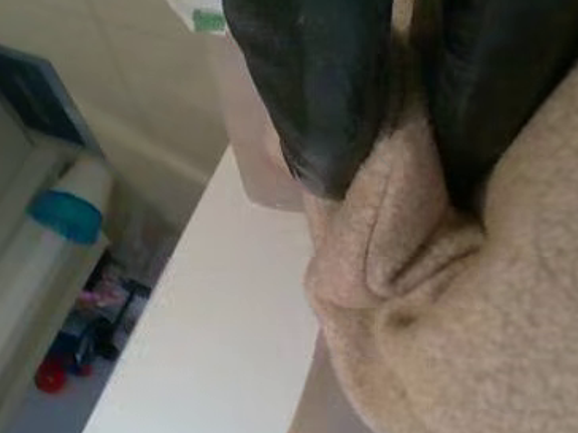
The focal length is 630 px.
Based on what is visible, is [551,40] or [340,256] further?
[340,256]

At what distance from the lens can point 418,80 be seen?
0.073m

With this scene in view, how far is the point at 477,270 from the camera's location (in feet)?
0.249

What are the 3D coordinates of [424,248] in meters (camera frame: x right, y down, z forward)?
(0.017, 0.004, 0.078)

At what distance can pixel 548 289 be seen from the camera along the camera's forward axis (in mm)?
68

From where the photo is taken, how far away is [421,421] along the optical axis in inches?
3.20

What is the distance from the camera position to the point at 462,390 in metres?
0.077

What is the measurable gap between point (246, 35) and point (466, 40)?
22 millimetres

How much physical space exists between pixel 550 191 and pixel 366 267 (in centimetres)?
2.4

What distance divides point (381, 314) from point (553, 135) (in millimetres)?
32

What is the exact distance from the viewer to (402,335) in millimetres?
82

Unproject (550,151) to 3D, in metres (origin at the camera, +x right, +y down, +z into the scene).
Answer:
(0.028, -0.007, 0.066)

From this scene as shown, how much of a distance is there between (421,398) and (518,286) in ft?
0.067

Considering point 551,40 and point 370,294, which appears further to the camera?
point 370,294

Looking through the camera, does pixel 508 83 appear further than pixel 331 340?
No

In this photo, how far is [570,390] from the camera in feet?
0.226

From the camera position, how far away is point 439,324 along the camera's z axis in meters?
0.078

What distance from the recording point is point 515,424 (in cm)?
7.4

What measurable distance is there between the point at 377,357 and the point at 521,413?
20 mm

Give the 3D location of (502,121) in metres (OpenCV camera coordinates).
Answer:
(0.023, -0.010, 0.067)
